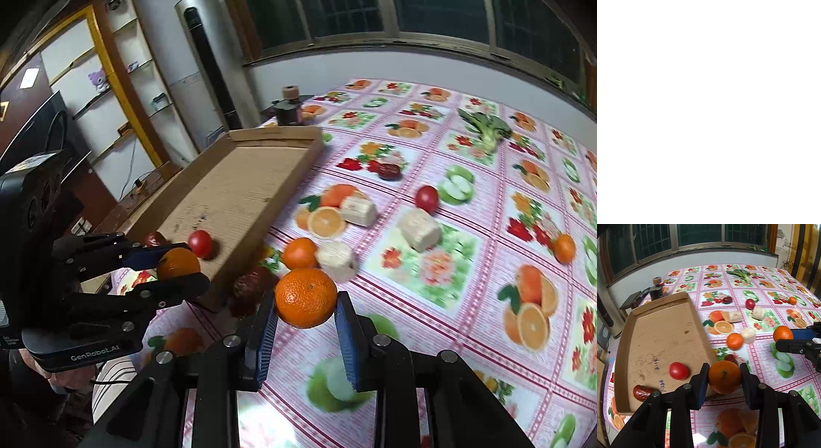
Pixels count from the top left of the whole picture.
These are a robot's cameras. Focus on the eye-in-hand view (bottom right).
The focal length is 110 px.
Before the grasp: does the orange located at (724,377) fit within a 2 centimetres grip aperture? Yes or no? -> no
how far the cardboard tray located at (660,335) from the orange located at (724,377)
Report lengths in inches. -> 8.2 inches
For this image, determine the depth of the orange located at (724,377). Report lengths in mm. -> 94 millimetres
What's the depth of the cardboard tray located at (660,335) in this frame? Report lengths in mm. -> 226 millimetres
